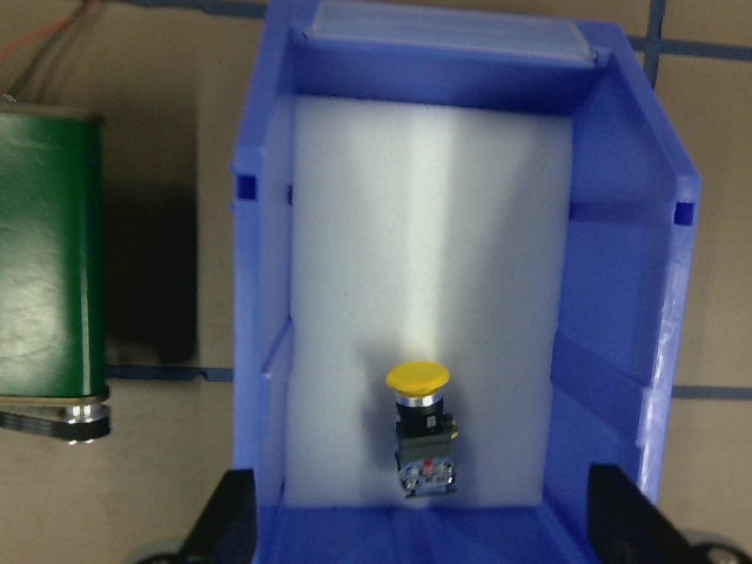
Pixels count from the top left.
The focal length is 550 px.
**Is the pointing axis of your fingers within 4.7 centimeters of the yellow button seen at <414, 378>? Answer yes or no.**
yes

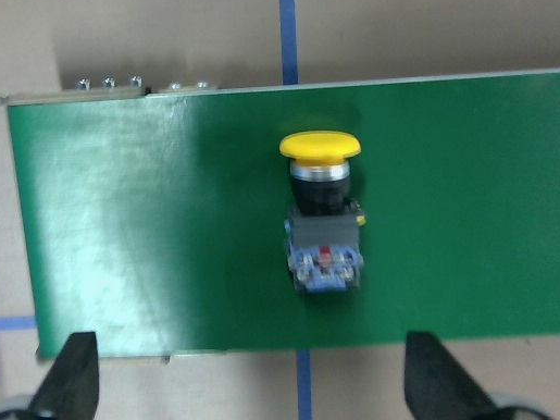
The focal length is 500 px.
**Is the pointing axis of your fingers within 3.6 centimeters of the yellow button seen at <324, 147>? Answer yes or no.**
no

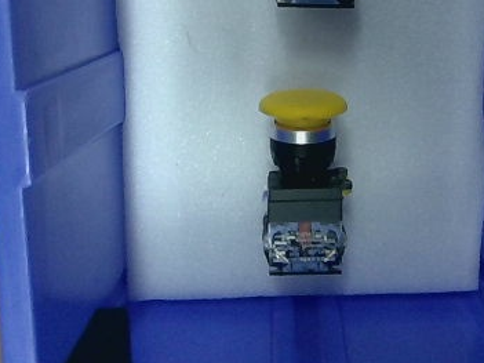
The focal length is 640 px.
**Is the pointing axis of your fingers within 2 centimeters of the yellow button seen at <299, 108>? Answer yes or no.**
no

